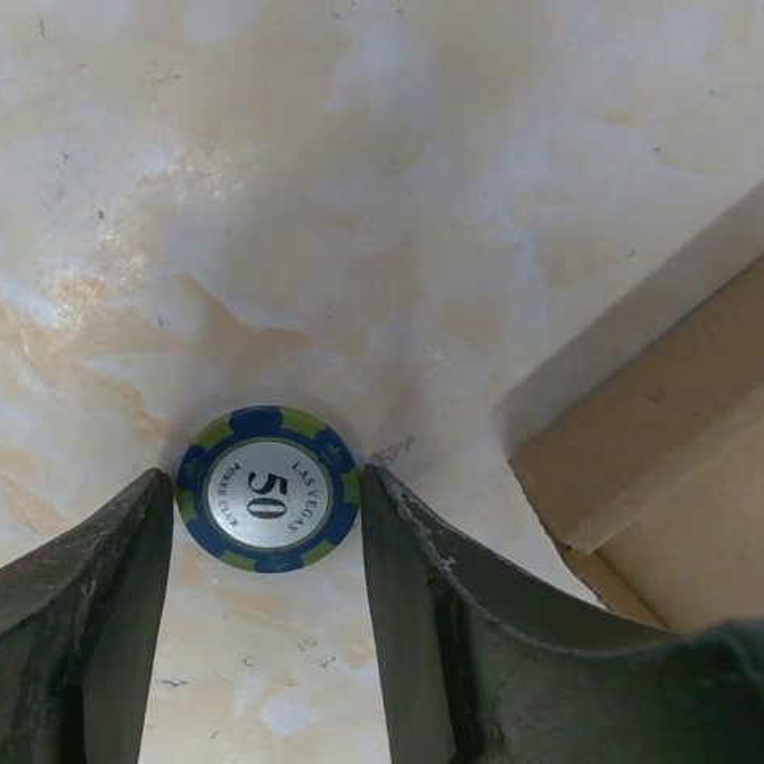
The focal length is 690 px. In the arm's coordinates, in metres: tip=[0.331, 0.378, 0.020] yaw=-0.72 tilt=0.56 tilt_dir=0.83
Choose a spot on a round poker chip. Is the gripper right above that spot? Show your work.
Round poker chip: pixel (268, 473)
Spot straight below the gripper: (267, 481)
Offset right in the picture ≈ 0.001 m
Offset up in the picture ≈ 0.003 m
Picture right, in the arm's axes = (cos(yaw), sin(yaw)) = (cos(-0.72), sin(-0.72)) = (0.752, -0.659)
Picture up, in the arm's axes = (-sin(yaw), cos(yaw)) = (0.659, 0.752)
Move = offset right × picture right + offset up × picture up = 0.001 × (0.752, -0.659) + 0.003 × (0.659, 0.752) = (0.003, 0.002) m
Goal = tip + move = (0.331, 0.378) + (0.003, 0.002) = (0.334, 0.380) m
Distance to move = √(0.003² + 0.002²) = 0.004 m
Lined up (within 0.02 m)? 0.004 < 0.02, so yes
